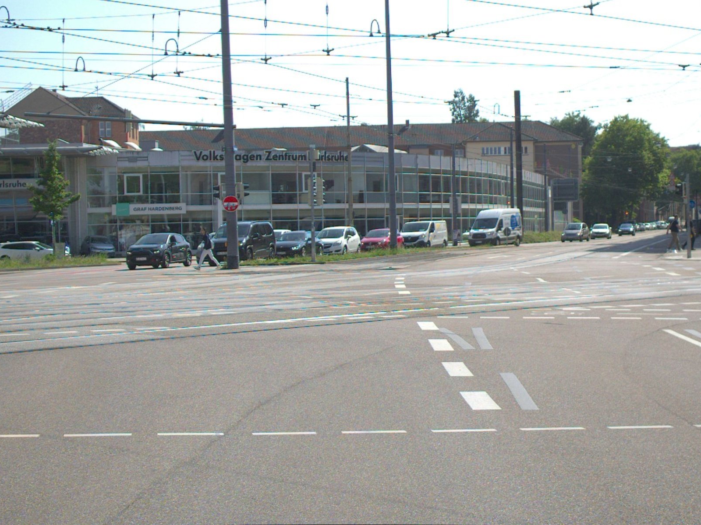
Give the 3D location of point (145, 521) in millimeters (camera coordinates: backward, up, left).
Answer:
(-7962, -1367, 1088)

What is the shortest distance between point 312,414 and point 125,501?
448 centimetres

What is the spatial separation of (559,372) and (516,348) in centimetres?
285

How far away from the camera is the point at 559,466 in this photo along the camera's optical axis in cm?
998

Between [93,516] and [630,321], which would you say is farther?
[630,321]

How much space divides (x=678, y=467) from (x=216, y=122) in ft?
155

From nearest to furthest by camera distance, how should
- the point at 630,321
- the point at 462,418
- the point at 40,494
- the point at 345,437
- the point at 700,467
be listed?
the point at 40,494
the point at 700,467
the point at 345,437
the point at 462,418
the point at 630,321

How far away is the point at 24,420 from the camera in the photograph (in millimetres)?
12214

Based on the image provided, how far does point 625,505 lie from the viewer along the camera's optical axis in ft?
28.1

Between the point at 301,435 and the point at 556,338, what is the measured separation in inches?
371

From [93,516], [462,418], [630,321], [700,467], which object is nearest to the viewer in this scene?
[93,516]

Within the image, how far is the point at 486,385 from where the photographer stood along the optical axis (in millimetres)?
15119

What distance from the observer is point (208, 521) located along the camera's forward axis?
801 centimetres

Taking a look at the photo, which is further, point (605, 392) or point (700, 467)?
point (605, 392)

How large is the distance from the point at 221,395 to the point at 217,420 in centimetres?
177

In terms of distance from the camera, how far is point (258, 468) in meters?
9.84

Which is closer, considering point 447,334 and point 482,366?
point 482,366

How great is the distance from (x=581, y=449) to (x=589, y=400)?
10.3 feet

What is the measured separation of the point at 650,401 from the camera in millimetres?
13695

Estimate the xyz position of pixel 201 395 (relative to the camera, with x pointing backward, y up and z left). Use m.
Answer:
(-14.13, -1.25, 1.40)

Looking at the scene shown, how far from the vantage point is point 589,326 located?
74.0 feet

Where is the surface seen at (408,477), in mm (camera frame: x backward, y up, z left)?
(-9393, -1338, -366)

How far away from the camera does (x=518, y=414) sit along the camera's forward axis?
12.8m
